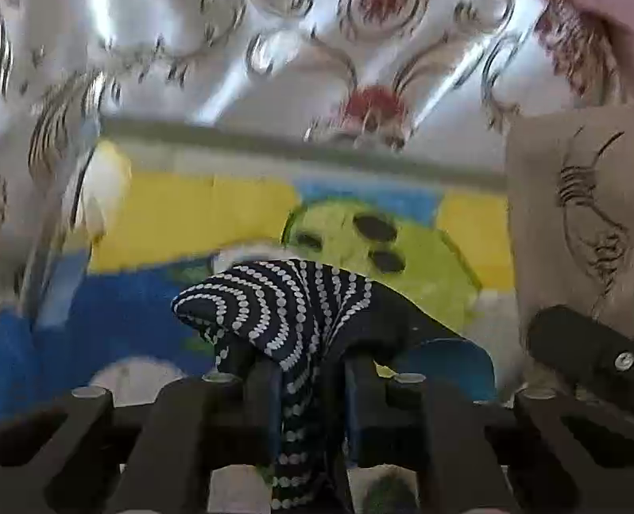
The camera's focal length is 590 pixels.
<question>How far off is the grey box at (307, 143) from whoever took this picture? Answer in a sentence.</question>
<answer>I'd say 32.7 cm.</answer>
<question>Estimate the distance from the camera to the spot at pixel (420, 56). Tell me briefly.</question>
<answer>Maybe 36.7 cm.</answer>
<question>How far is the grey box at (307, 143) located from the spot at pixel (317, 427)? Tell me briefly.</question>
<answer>Just about 22.6 cm.</answer>
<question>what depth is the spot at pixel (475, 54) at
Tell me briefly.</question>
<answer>Around 37.5 cm.</answer>
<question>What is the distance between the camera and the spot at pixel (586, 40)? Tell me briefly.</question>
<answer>Looks like 47.3 cm.</answer>
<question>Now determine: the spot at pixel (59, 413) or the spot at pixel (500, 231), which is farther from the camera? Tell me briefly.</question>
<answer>the spot at pixel (500, 231)</answer>
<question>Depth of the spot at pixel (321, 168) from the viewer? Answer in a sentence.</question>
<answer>It's roughly 33.2 cm from the lens.</answer>
